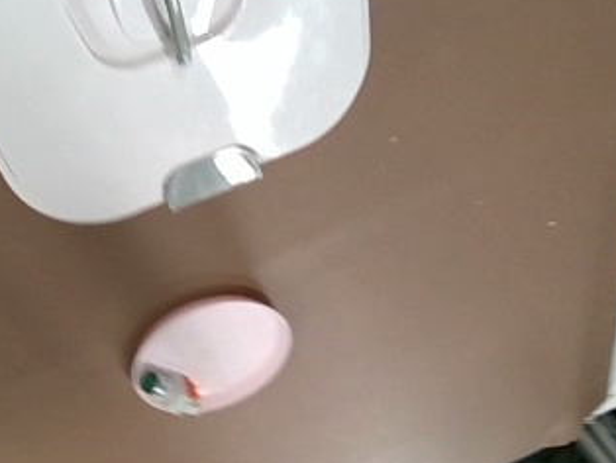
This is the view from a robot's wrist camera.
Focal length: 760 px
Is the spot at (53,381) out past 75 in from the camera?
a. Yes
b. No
b
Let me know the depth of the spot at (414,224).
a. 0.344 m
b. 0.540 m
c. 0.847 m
c
